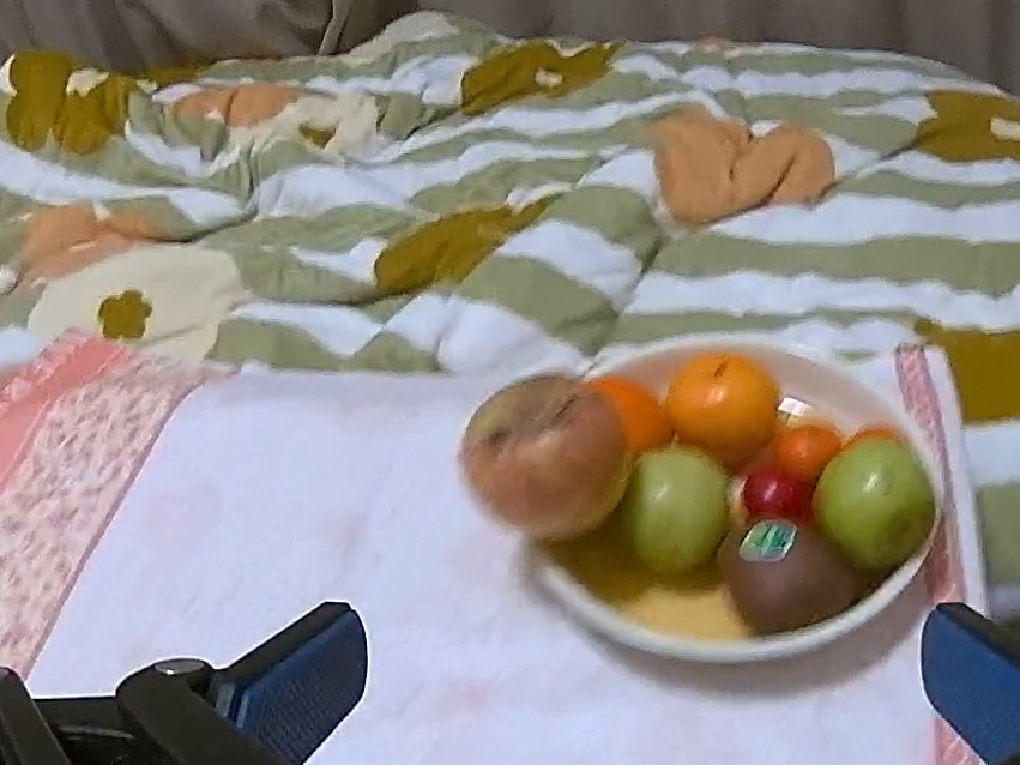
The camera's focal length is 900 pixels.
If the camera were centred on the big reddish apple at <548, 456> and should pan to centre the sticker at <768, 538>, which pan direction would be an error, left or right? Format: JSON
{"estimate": "left"}
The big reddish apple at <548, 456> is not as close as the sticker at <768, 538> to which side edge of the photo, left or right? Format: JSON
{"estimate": "right"}
